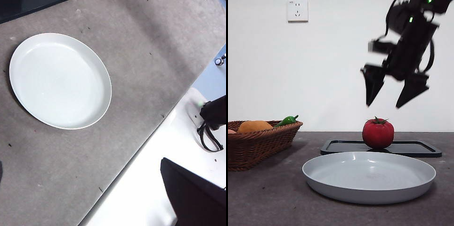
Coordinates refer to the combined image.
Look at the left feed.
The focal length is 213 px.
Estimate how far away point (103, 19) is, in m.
0.499
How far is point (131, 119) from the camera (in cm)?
42.7
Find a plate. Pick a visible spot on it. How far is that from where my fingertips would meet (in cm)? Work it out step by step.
Where the fingertips would meet: pixel (83, 164), depth ≈ 12.3 cm
Plate: pixel (60, 80), depth ≈ 38.6 cm
Ahead = object depth − fingertip depth = 38.6 − 12.3 = 26.3 cm
Right of the fingertips ≈ -4.0 cm
Down from the fingertips ≈ -8.9 cm
Total distance = √(ahead² + right² + down²) = √(26.3² + (-4.0)² + (-8.9)²) = 28.1 cm
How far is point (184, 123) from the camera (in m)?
0.487
